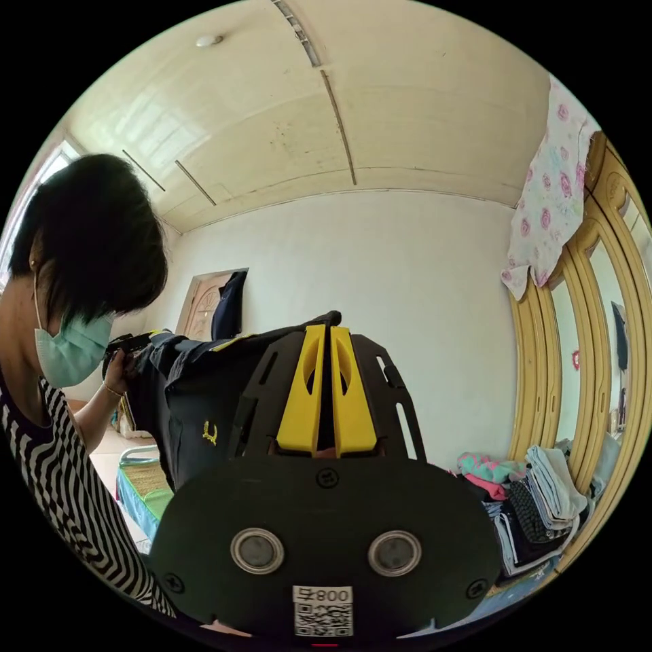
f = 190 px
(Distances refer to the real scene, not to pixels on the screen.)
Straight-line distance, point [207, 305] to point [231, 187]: 1.83 m.
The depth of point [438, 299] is 1.61 m.
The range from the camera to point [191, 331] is 2.62 m.
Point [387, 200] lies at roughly 1.98 m from the camera.
